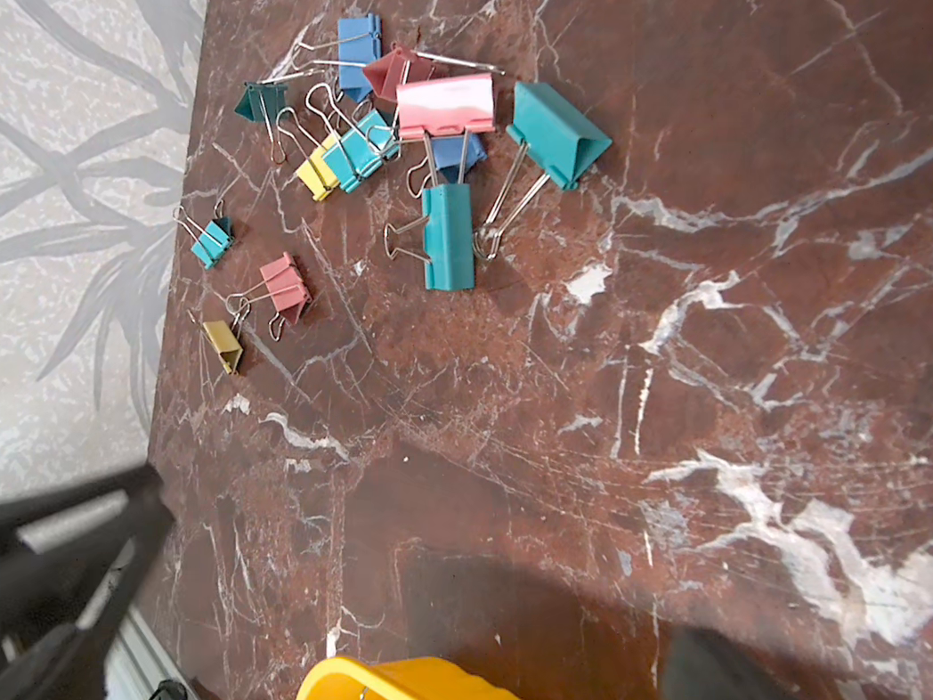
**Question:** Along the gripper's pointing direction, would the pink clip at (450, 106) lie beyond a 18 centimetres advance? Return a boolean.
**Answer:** True

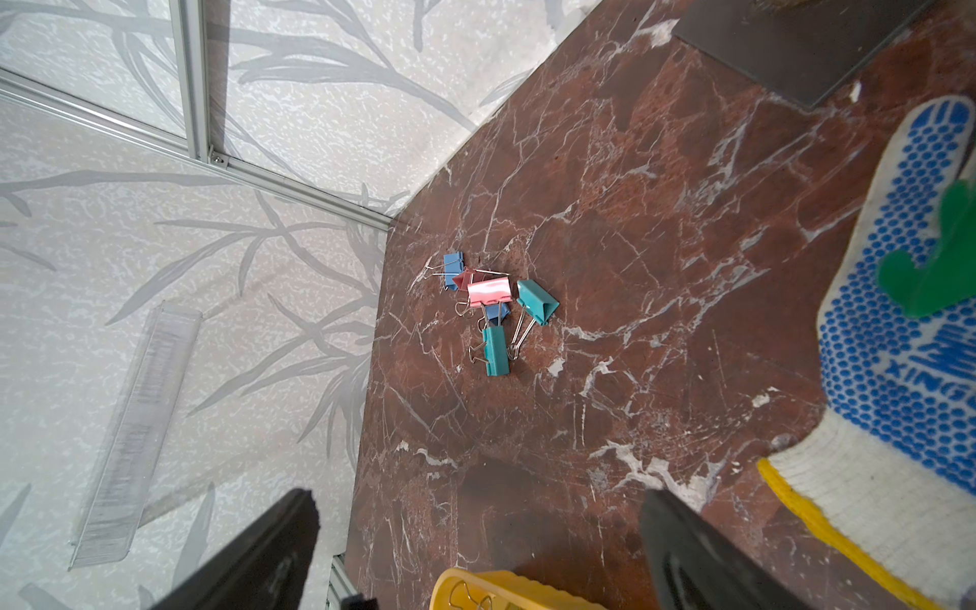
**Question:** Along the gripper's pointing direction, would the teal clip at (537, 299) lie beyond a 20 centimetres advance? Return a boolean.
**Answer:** True

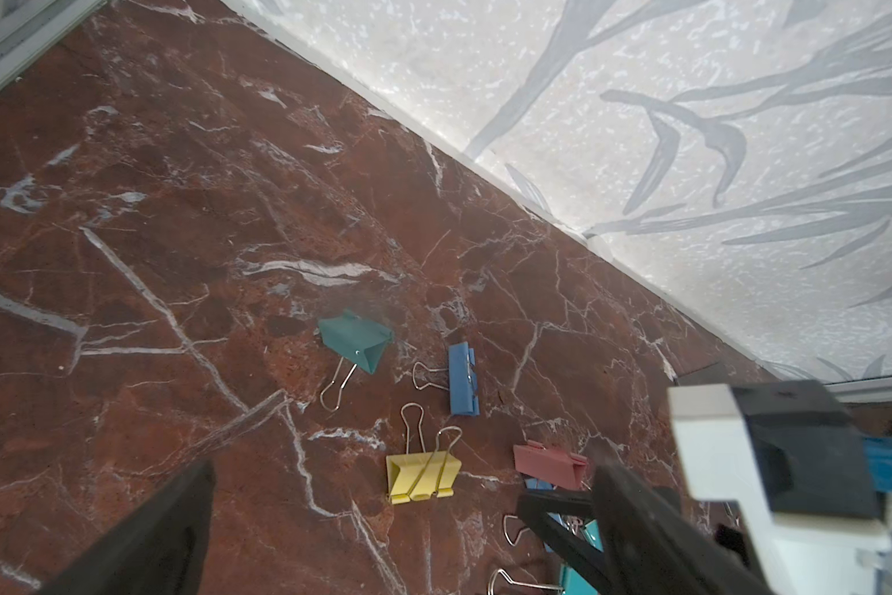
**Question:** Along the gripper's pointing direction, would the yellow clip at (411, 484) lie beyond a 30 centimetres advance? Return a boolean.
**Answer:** False

